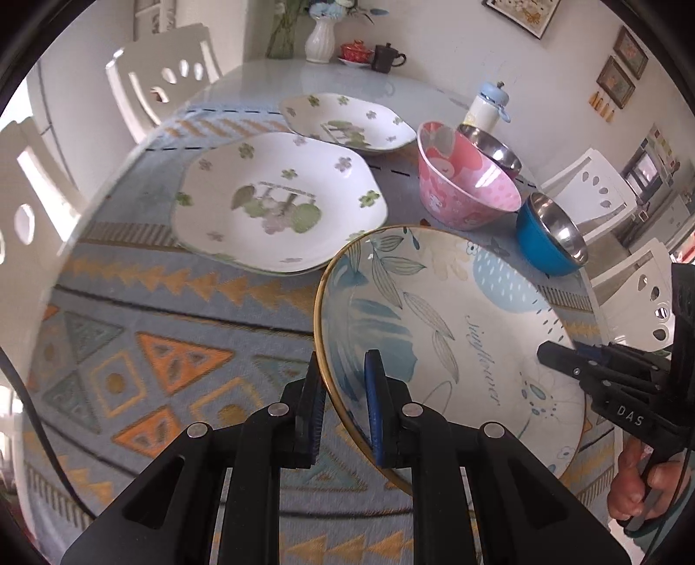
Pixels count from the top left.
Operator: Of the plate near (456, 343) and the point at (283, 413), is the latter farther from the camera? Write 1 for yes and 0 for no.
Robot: 0
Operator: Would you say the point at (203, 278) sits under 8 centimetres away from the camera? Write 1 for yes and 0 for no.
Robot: 0
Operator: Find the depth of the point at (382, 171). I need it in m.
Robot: 0.317 metres
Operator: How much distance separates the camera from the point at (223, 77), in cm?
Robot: 45.1 centimetres
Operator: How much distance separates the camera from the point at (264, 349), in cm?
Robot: 18.0 centimetres
